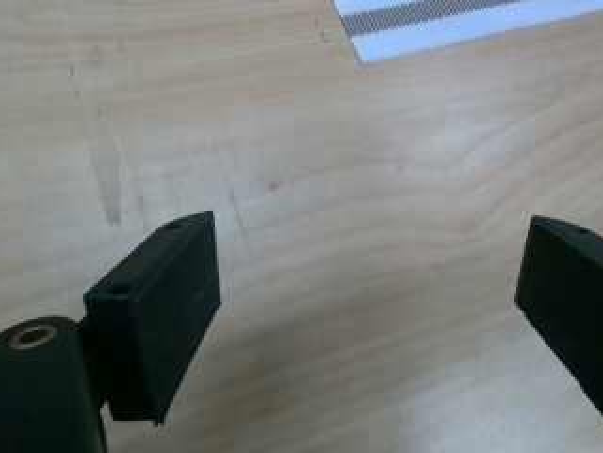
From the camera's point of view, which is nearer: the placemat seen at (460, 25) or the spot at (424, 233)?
Should be the spot at (424, 233).
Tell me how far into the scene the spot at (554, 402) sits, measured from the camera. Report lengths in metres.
0.128 metres from the camera.
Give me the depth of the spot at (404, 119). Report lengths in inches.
Looks like 6.2 inches.
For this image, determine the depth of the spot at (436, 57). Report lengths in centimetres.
Close to 16.9 centimetres.
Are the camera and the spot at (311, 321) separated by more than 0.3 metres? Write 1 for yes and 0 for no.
0
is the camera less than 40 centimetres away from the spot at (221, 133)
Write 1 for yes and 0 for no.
1
